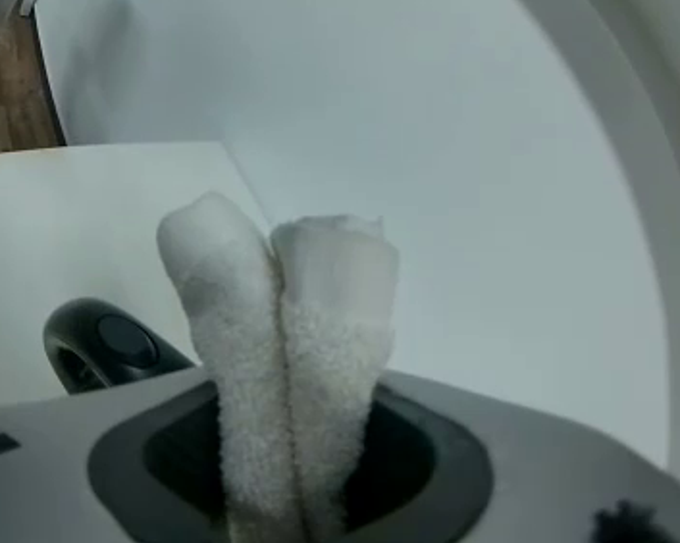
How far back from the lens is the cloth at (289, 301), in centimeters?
7.9 centimeters
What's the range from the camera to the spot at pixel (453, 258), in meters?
0.434 meters
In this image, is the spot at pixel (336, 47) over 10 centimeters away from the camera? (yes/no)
yes
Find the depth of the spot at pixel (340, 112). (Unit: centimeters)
40.7 centimeters
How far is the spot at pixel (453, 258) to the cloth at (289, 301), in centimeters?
40.0 centimeters
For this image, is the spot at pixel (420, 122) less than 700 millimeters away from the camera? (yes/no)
yes
